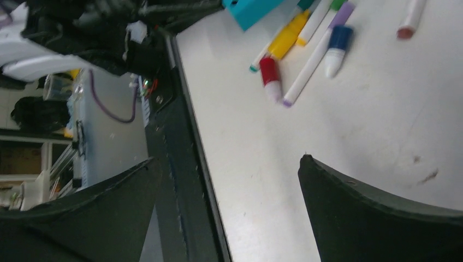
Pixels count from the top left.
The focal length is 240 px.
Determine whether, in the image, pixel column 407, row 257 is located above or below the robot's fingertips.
Below.
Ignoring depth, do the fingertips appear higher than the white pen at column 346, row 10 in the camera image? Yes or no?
No.
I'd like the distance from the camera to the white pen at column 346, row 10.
23.8cm.
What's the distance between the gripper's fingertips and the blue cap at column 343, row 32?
17.7cm.
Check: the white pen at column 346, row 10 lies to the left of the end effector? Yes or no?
No.
